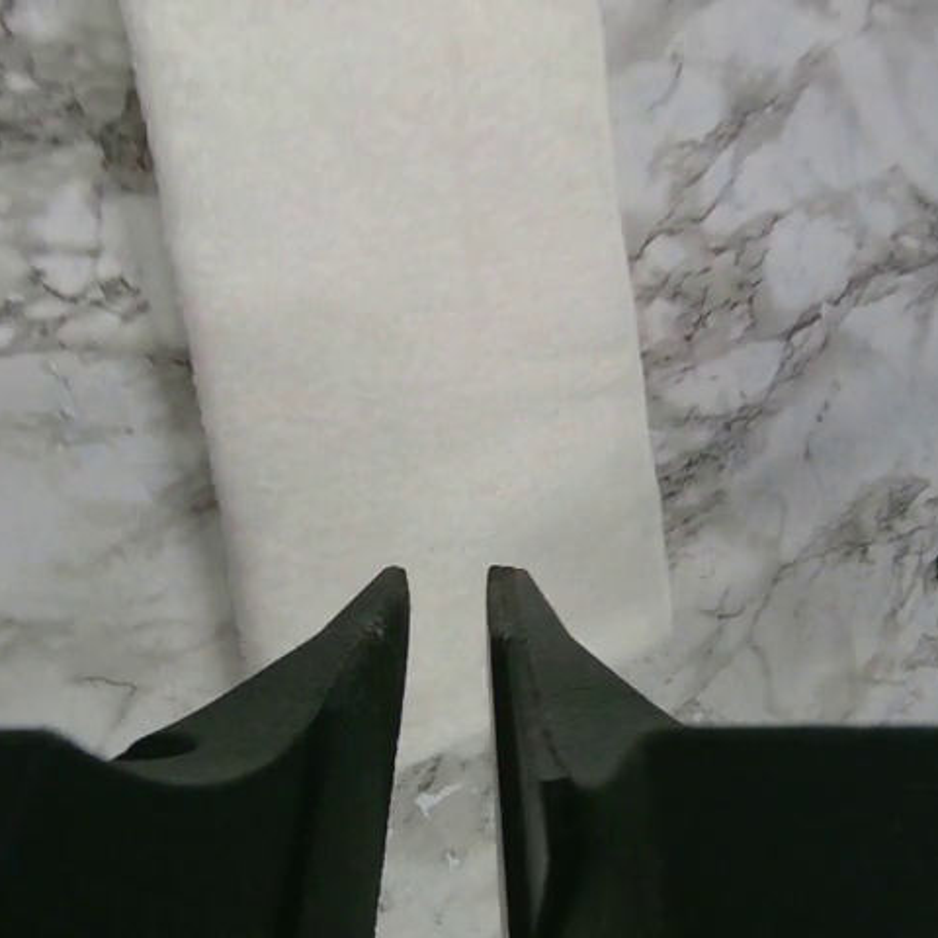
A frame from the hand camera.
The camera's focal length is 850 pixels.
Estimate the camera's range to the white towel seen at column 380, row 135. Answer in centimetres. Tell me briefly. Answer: 24.1 centimeters from the camera.
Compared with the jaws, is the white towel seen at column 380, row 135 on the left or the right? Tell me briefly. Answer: Hmm, left.
